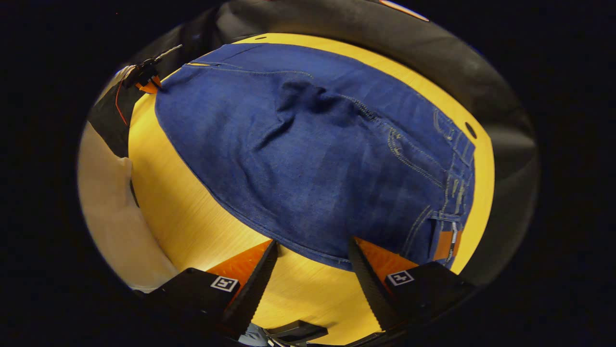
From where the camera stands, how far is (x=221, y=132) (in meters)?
0.166

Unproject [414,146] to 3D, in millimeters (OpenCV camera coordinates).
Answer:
(141, -46, 167)

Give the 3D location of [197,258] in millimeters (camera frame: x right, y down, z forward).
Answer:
(-150, 124, 141)

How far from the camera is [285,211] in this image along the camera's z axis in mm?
149

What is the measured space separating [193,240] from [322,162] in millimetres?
200

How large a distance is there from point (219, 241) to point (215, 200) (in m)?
0.056

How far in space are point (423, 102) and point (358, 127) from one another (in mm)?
184

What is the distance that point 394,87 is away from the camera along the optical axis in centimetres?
20.1

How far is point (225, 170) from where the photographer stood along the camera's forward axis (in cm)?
15.9

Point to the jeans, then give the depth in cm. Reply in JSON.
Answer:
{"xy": [318, 154], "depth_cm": 16.0}

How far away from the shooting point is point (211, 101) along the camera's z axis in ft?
0.581

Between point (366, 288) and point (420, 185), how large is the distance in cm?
14.8

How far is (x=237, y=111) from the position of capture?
0.565 ft

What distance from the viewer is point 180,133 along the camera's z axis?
16.5 cm

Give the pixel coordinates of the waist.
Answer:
(455,193)

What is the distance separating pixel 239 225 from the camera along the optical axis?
15.2cm
